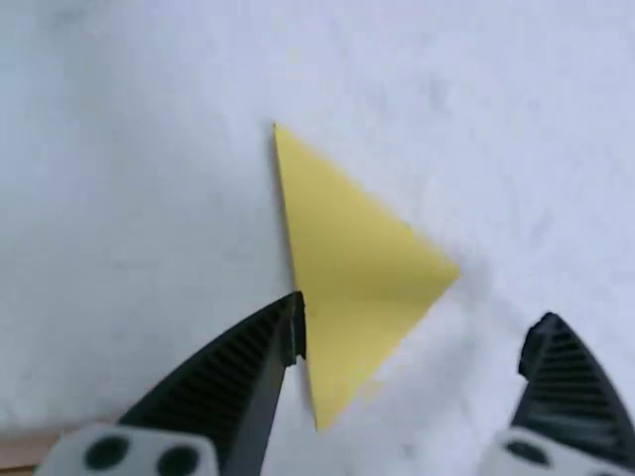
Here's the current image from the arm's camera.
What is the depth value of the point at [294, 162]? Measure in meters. 0.143 m
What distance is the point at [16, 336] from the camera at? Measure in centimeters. 17.6 cm
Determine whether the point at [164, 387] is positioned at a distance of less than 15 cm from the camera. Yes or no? yes
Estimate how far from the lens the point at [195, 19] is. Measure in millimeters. 139 mm
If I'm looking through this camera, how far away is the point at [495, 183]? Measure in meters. 0.135 m
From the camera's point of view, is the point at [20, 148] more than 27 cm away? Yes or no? no
